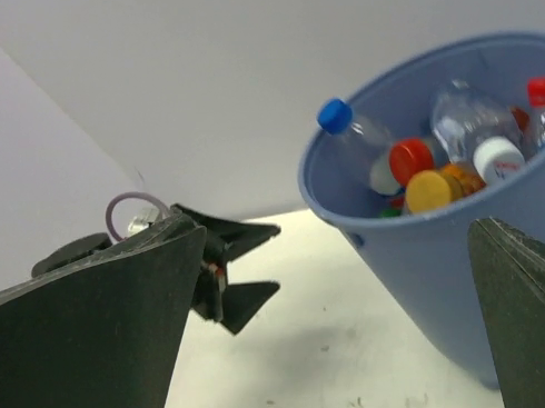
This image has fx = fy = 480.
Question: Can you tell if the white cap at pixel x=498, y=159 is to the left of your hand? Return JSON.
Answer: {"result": false}

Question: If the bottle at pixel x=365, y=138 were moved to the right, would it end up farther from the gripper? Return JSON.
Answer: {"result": true}

